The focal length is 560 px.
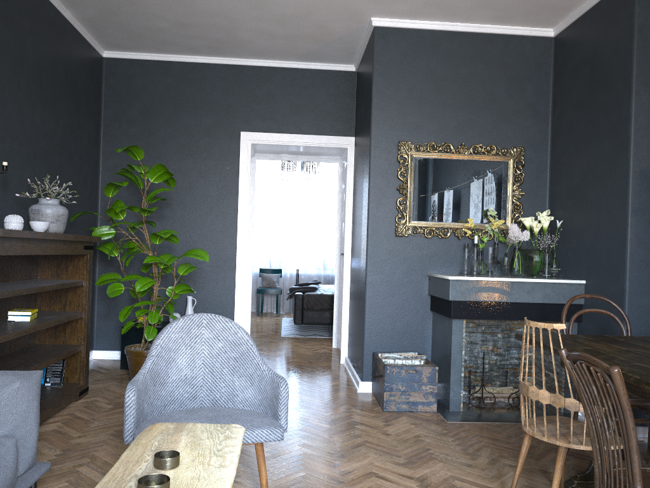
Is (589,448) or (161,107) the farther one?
(161,107)

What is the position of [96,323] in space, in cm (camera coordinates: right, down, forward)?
(-223, 69, 551)

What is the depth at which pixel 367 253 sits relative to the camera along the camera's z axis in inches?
179

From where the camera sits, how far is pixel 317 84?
565 centimetres

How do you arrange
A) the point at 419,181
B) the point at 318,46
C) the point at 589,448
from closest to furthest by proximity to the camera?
the point at 589,448, the point at 419,181, the point at 318,46

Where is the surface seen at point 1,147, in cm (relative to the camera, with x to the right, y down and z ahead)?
(-209, -68, 363)

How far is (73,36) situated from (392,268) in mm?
3314

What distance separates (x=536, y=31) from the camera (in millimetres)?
4619

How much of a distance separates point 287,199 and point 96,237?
617 centimetres

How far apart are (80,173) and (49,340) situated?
1.63 m

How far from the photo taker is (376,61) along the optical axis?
4.55m

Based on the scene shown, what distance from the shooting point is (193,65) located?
5571 mm

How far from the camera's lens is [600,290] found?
3843mm

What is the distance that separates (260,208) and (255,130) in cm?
454

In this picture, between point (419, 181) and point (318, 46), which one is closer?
point (419, 181)

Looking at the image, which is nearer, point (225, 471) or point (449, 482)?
point (225, 471)

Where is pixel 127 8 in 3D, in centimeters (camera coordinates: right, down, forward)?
(-158, -195, 449)

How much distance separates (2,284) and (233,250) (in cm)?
243

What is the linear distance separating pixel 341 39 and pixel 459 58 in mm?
1072

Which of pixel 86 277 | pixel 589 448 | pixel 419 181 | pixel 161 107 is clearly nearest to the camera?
pixel 589 448

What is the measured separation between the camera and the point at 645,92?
3554mm

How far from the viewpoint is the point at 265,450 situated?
10.2ft

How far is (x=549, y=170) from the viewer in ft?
15.2
